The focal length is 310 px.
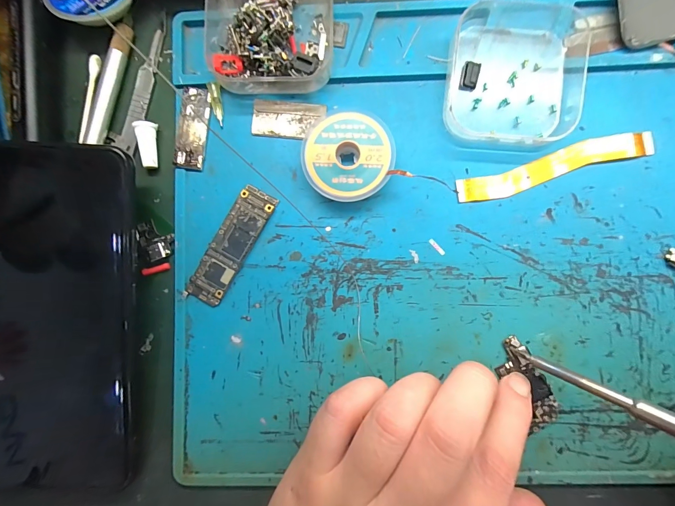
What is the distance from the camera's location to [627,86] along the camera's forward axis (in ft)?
0.539

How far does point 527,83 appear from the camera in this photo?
0.162 metres

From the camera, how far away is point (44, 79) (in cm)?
16.3

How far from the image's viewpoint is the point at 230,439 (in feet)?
0.528

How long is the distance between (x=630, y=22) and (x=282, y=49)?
17.8 cm

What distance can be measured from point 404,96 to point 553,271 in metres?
0.119

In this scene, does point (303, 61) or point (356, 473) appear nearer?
point (356, 473)

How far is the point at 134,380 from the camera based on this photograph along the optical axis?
0.518 feet

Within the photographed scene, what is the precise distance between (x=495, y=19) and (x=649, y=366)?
193 mm

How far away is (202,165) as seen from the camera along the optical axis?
167 mm

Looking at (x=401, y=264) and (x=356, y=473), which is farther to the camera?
(x=401, y=264)

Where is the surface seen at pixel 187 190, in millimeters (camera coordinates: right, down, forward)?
(-79, -33, 166)

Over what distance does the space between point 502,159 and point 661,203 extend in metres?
0.083

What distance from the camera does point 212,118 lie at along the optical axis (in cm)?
16.8

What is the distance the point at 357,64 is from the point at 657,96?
0.515ft

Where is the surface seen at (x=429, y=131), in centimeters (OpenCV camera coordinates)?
(4.8, -6.4, 16.6)

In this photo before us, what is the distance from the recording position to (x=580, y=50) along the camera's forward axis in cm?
16.9

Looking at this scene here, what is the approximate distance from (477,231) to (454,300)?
38mm

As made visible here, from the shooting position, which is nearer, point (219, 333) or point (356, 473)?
point (356, 473)

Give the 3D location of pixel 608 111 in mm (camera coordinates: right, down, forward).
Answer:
(142, -74, 164)

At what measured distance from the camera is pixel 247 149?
0.168 metres
